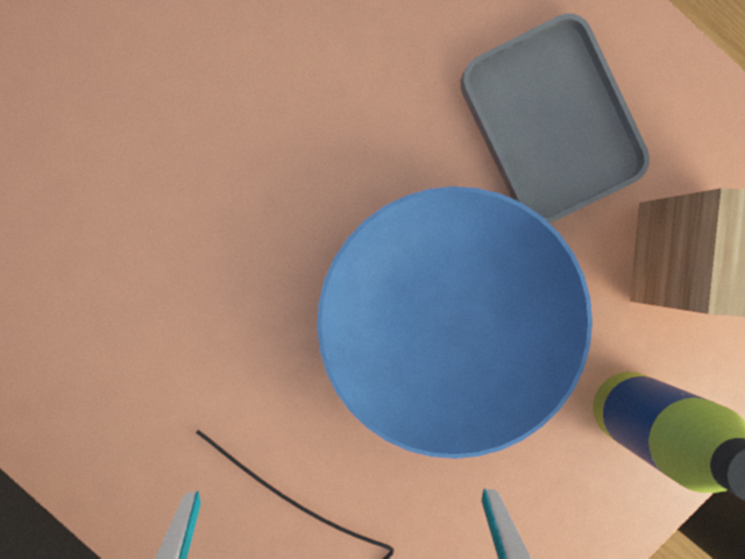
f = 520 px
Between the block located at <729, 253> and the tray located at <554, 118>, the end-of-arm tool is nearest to the block.
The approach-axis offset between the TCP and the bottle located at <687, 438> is 12.8 centimeters.
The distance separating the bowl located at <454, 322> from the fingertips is 27.1 centimeters.
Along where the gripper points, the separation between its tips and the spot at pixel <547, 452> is 19.3 centimeters.
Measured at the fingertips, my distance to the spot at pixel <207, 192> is 30.0 centimeters.
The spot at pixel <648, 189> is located 36.3 centimeters from the end effector's fingertips.
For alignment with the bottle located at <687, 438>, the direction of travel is right.
